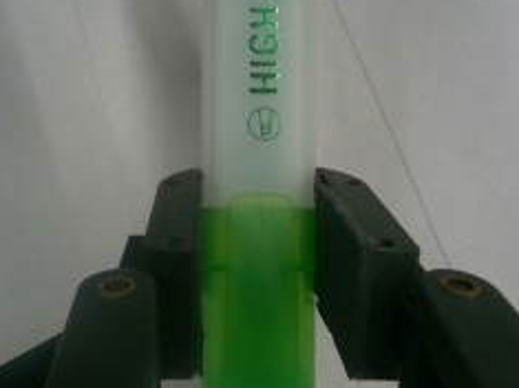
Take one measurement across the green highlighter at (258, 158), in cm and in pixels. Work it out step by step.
Real size ≈ 1.9 cm
Edge pixels: (204, 158), (312, 159)
Apparent size = sqrt((312 - 204)^2 + (159 - 158)^2) = 108 px
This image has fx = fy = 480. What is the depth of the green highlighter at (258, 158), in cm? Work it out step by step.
Depth = focal length * real size / apparent size = 480 * 1.9 / 108 = 8.4 cm
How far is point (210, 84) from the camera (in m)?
0.09
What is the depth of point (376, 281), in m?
0.07
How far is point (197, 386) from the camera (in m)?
0.14
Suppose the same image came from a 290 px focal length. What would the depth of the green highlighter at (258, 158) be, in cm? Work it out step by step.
Depth = focal length * real size / apparent size = 290 * 1.9 / 108 = 5.1 cm
